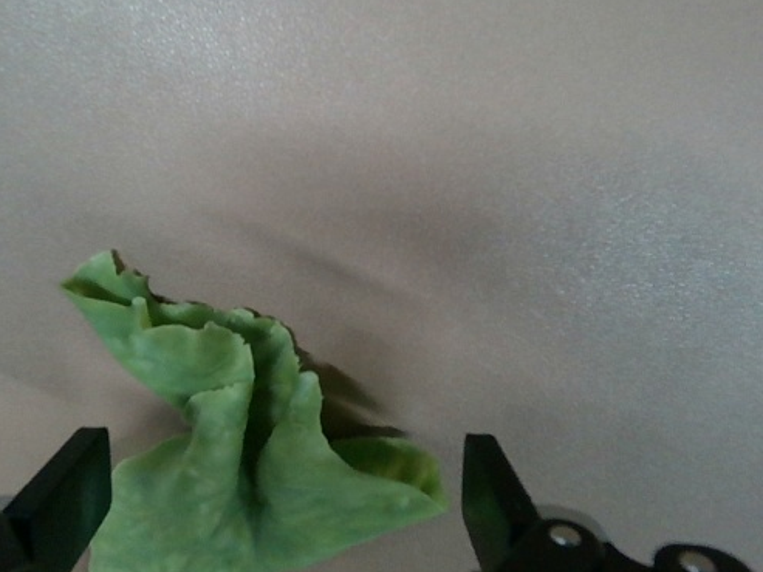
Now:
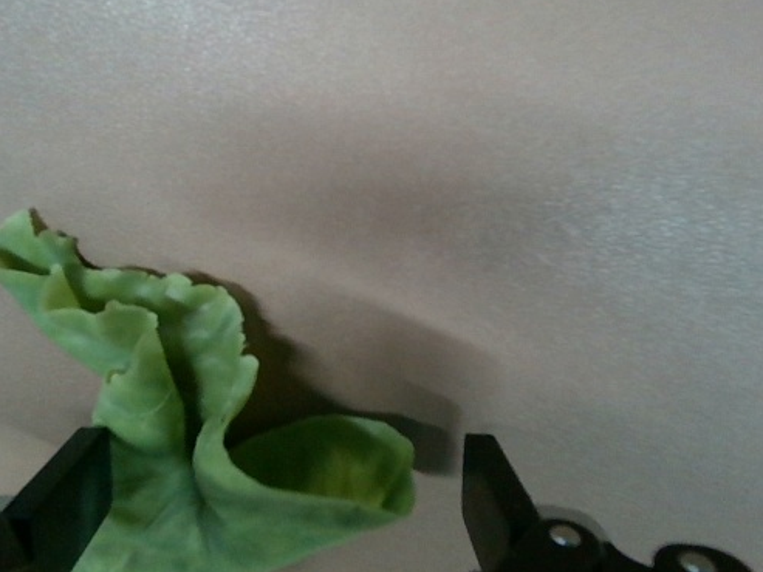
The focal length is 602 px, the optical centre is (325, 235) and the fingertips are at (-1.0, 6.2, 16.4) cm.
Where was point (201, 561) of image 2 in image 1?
[248, 558]
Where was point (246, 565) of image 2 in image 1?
[294, 557]
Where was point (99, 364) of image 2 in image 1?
[160, 384]
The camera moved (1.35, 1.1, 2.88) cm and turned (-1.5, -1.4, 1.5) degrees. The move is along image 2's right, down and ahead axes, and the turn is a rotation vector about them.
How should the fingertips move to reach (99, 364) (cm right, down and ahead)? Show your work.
In image 1: (160, 384)
Lens distortion: small
Without the rotation = (160, 384) rotated by (1.5, 1.4, -1.5) degrees = (180, 371)
Disparity in x = 180 - 99 = 81 px
Pixels from centre = 180 - 325 = -145 px
Depth = (focal length * move right - pixels from centre * move ahead) / disparity = (602 * 1.35 - (-145) * 2.88) / 81 = (812.7 - (-417.6)) / 81 = 1230.3 / 81 = 15.2 cm
Right of the camera = (x - centre x) * depth / focal length = (99 - 325) * 15.2 / 602 = -5.7 cm
Down from the camera = (y - centre y) * depth / focal length = (364 - 235) * 15.2 / 602 = 3.3 cm
From the fingertips = (right, down, depth) - fingertips = (-5.7, 3.3, 15.2) - (-1.0, 6.2, 16.4) = (-4.7, -2.9, -1.2) cm
Would the fingertips close on that exact spot? no
